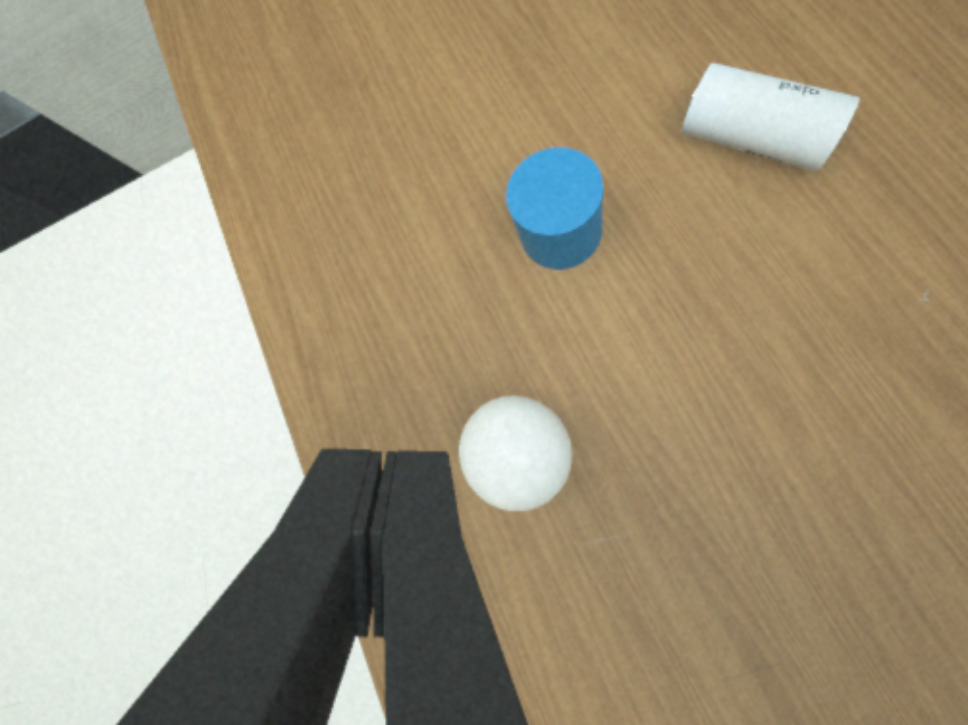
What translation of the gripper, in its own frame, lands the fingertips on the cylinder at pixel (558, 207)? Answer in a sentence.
From the current fingertip position, the cylinder at pixel (558, 207) is reached by moving 50 mm right, 40 mm up and 105 mm forward.
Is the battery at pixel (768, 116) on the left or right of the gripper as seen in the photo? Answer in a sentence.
In this image, the battery at pixel (768, 116) sits on the gripper's right.
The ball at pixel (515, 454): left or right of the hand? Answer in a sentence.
Measured against the claw, the ball at pixel (515, 454) lies right.
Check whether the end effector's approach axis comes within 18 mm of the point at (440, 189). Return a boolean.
False
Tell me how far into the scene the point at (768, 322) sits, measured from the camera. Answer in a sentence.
The distance from the camera to the point at (768, 322) is 185 mm.
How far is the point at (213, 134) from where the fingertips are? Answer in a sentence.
The point at (213, 134) lies roughly 266 mm from the fingertips.
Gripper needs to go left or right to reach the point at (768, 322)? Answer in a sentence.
From the hand's current position, the point at (768, 322) is to the right.
